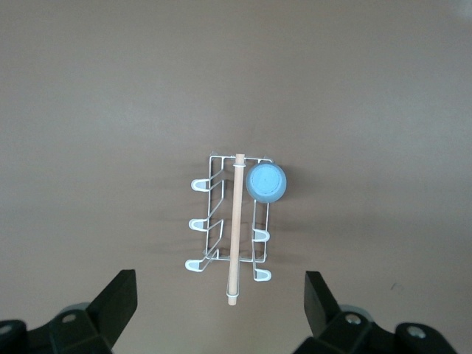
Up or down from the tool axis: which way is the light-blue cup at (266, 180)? Up
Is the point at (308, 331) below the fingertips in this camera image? Yes
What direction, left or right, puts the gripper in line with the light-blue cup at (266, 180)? Right
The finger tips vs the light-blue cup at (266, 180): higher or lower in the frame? Lower
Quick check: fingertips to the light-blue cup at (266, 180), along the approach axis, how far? Approximately 319 mm
